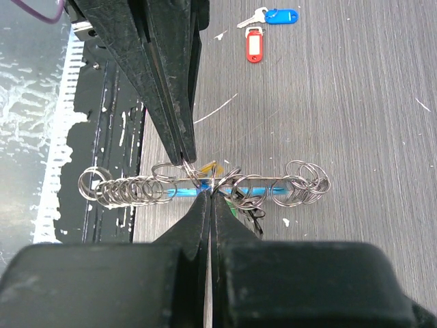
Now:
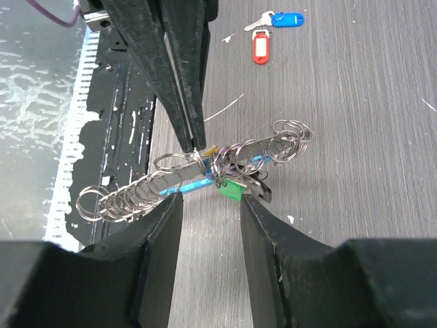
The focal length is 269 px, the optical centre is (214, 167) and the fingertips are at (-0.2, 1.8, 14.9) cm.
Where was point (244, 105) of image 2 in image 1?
[237, 105]
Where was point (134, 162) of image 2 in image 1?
[125, 165]
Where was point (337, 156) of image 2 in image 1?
[332, 158]
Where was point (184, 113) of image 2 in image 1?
[172, 127]
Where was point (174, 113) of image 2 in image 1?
[163, 127]
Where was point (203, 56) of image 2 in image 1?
[193, 67]
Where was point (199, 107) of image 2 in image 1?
[188, 122]
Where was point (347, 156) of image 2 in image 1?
[342, 158]
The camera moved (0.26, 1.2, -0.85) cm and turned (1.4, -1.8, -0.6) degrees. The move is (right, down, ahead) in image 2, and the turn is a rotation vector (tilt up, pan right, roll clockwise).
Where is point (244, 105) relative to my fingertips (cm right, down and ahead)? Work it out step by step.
In image 1: (237, 105)
Lens distortion: small
Corrected for the turn = (237, 105) rotated by (-1.4, 1.8, 0.6) degrees = (246, 112)
Shift in y = 112 - 105 = 7 px, too small to triangulate
Estimated depth ≈ 37.7 cm
Right of the camera = (x - centre x) × depth / focal length = (244 - 214) × 37.7 / 269 = 4.2 cm
Down from the camera = (y - centre y) × depth / focal length = (105 - 167) × 37.7 / 269 = -8.7 cm
From the fingertips = (right, down, depth) - fingertips = (4.2, -8.7, 37.7) - (-0.2, 1.8, 14.9) = (4.4, -10.5, 22.8) cm
Between the fingers? no
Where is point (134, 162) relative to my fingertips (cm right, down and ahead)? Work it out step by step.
In image 1: (125, 165)
Lens distortion: small
Corrected for the turn = (125, 165) rotated by (-1.4, 1.8, 0.6) degrees = (134, 171)
Shift in y = 171 - 162 = 9 px, too small to triangulate
Estimated depth ≈ 37.0 cm
Right of the camera = (x - centre x) × depth / focal length = (134 - 214) × 37.0 / 269 = -11.0 cm
Down from the camera = (y - centre y) × depth / focal length = (162 - 167) × 37.0 / 269 = -0.7 cm
From the fingertips = (right, down, depth) - fingertips = (-11.0, -0.7, 37.0) - (-0.2, 1.8, 14.9) = (-10.8, -2.5, 22.1) cm
Between the fingers? no
